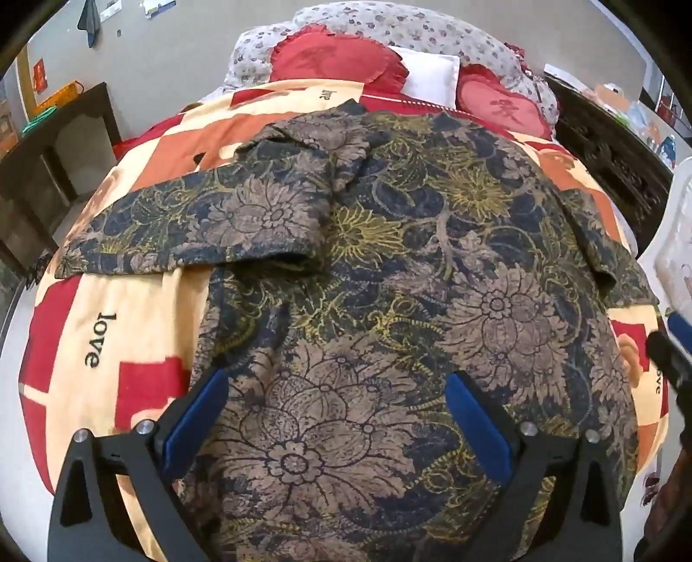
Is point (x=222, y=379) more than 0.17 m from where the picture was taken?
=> No.
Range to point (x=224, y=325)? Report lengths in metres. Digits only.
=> 0.162
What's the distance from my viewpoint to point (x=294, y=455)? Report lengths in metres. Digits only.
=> 0.143
